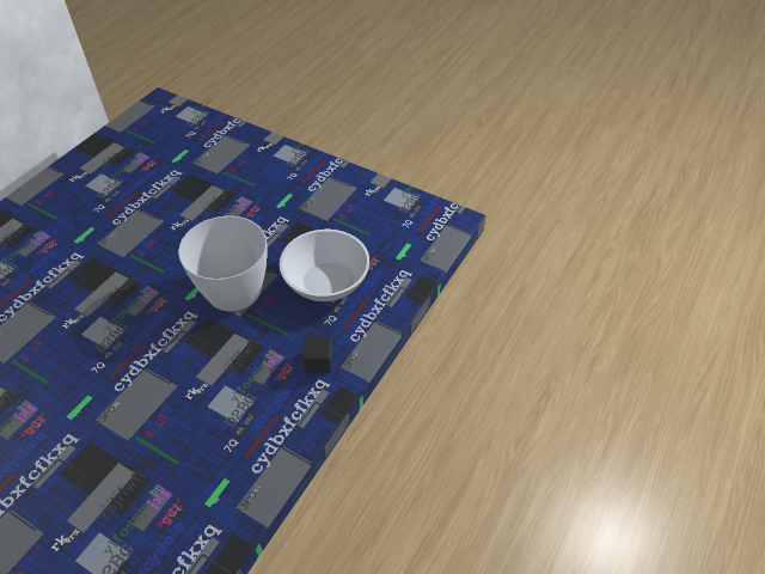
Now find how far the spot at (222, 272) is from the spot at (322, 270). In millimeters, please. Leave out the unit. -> 113
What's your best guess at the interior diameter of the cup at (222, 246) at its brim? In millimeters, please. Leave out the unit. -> 88
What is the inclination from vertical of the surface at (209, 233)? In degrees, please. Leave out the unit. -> 9
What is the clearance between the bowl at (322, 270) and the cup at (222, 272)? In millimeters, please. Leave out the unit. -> 14
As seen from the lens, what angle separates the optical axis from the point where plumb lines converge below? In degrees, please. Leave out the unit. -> 40
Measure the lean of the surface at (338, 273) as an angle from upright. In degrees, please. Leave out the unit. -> 89
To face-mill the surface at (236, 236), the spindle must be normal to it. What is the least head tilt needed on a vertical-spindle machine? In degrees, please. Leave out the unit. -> 79
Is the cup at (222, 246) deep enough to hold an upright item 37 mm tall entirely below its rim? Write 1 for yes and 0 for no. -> 1
